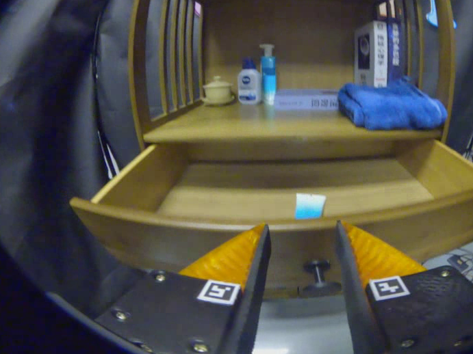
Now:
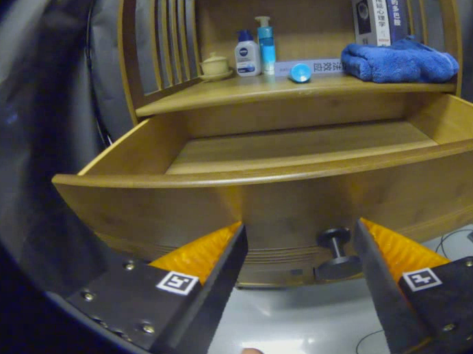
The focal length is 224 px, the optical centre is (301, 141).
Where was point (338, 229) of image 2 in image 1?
[321, 261]
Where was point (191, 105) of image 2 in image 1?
[195, 138]
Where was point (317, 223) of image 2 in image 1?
[304, 256]
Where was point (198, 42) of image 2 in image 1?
[202, 63]
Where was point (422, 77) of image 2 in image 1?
[411, 125]
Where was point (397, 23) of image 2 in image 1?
[395, 63]
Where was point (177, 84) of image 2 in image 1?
[181, 107]
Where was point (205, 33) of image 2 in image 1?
[210, 53]
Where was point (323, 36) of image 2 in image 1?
[323, 67]
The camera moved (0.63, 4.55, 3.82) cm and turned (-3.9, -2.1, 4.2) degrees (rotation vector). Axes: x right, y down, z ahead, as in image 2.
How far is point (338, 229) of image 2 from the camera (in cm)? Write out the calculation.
In image 1: (321, 261)
Lens distortion: too large to triangulate
Estimated depth ≈ 14.8 cm
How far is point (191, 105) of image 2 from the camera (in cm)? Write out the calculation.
In image 1: (195, 138)
Lens distortion: too large to triangulate
Estimated depth ≈ 29.9 cm
